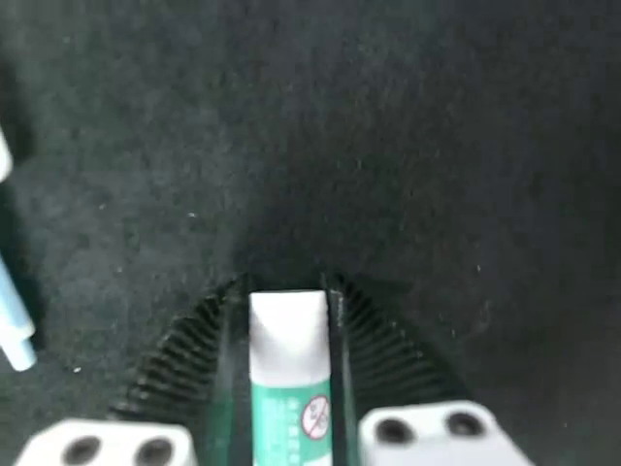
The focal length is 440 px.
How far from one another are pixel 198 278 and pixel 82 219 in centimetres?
3.2

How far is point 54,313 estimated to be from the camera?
0.401 feet

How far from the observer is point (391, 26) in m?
0.10

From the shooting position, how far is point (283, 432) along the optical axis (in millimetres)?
118

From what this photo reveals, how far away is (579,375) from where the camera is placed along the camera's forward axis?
0.13 metres

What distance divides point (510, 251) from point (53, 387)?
0.14m

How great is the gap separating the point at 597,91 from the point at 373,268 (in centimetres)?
6.7

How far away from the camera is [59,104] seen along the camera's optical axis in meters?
0.10

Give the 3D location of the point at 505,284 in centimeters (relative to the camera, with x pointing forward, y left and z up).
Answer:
(12.0, -5.4, -1.6)

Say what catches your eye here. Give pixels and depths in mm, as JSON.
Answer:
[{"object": "black table", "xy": [388, 146], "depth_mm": 106}, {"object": "white stick", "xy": [289, 359], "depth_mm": 116}]

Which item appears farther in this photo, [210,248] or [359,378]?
[210,248]

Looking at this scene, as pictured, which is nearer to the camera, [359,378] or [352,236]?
[359,378]

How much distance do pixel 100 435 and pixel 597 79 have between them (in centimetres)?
12.6

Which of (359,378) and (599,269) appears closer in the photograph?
(359,378)

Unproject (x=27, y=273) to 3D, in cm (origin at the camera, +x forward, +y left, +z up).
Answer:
(11.8, 7.4, -1.2)

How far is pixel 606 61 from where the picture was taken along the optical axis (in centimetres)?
9.9

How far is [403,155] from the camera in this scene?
107 millimetres

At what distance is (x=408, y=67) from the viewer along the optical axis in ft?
0.33
